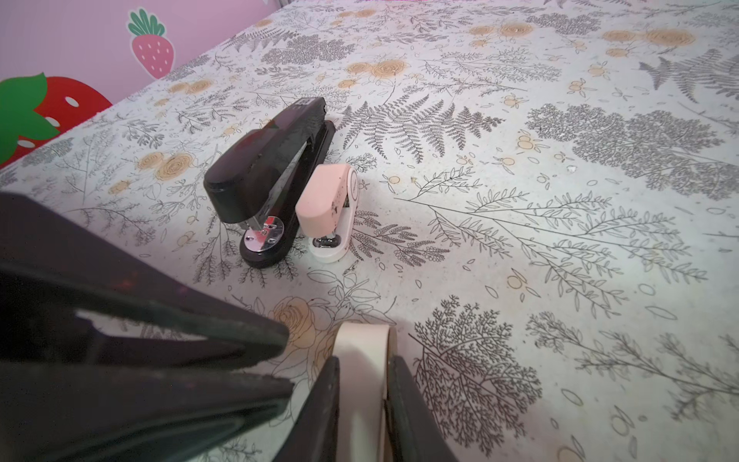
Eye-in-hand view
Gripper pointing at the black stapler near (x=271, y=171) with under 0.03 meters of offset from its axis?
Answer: No
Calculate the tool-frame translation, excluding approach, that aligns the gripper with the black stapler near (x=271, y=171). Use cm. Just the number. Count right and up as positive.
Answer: (-5.6, 4.2)
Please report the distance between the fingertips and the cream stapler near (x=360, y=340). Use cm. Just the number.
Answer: 1.5
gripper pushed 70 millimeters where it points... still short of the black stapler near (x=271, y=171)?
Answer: Yes
